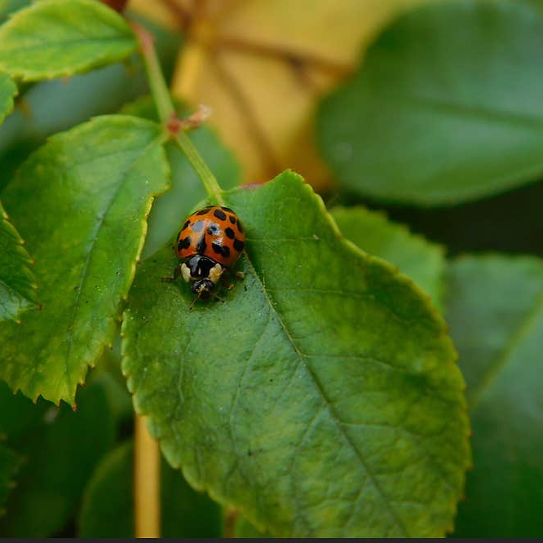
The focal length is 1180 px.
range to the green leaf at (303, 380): 90 millimeters
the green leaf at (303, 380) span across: 22 millimeters
